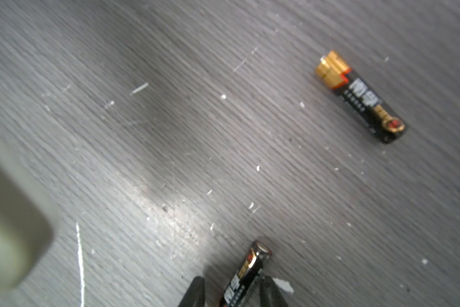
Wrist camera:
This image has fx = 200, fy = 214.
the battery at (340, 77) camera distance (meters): 0.080
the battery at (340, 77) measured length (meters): 0.043
